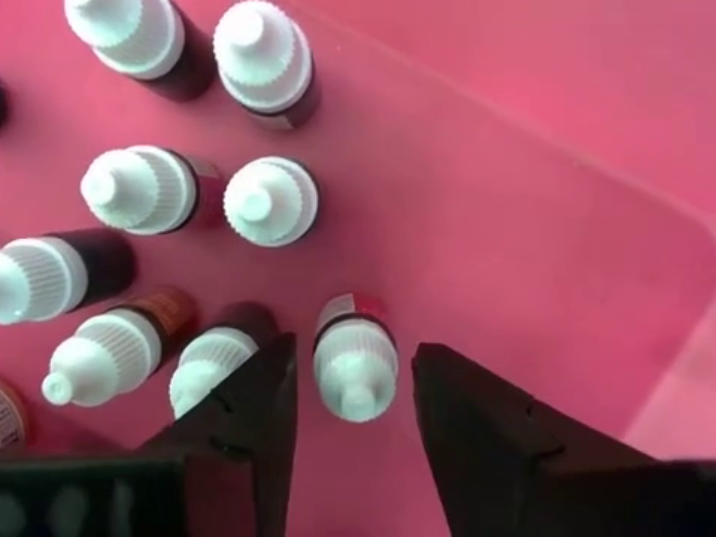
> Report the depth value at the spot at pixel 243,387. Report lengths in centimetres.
It's roughly 7.4 centimetres from the lens.
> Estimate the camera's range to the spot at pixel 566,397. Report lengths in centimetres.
It's roughly 13.5 centimetres from the lens.
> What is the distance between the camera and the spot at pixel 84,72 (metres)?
0.119 metres or so.
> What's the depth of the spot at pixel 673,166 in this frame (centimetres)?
Maybe 12.7 centimetres.
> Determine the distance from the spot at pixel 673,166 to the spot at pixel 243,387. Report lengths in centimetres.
That's roughly 11.8 centimetres.
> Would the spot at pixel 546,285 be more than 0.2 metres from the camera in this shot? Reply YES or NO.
NO
